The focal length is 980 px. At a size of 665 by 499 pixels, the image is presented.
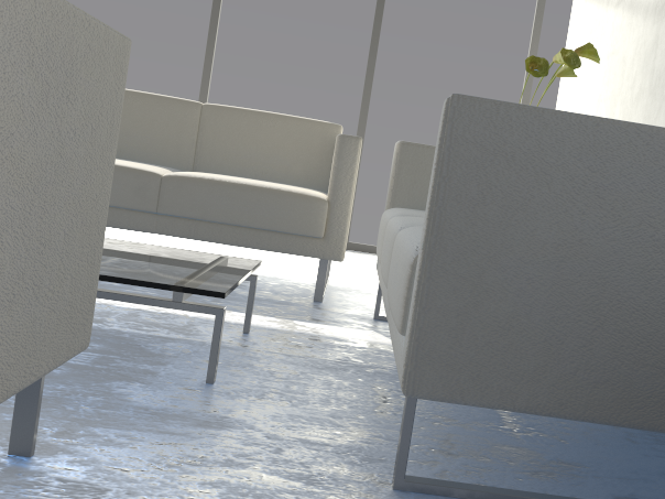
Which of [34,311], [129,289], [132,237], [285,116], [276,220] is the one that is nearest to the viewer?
[34,311]

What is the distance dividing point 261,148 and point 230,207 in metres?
0.65

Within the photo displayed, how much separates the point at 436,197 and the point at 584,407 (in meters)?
0.37

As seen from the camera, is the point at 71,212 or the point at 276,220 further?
the point at 276,220

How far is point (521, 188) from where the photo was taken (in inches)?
53.9

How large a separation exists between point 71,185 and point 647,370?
829 millimetres

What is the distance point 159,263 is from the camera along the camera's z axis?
7.37 feet

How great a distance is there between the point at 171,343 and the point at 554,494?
109cm

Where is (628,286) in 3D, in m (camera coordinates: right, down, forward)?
(0.42, 0.05, 1.38)

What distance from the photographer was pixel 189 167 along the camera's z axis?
13.1ft

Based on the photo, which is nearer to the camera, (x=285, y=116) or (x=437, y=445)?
(x=437, y=445)

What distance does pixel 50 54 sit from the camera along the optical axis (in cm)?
104

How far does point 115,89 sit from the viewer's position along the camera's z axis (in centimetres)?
132

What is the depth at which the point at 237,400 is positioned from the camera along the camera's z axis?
6.15ft

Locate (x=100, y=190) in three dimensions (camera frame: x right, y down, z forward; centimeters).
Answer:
(-31, -8, 133)

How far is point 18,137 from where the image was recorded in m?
0.98

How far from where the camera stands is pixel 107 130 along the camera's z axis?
1312 mm

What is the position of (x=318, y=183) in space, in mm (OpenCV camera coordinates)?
(-54, -268, 3979)

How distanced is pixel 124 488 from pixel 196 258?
3.92ft

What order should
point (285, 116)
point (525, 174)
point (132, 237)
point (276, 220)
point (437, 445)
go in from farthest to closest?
point (132, 237), point (285, 116), point (276, 220), point (437, 445), point (525, 174)

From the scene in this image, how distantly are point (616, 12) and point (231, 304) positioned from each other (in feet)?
6.59

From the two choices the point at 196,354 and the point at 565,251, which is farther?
the point at 196,354

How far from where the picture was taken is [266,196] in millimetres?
3379
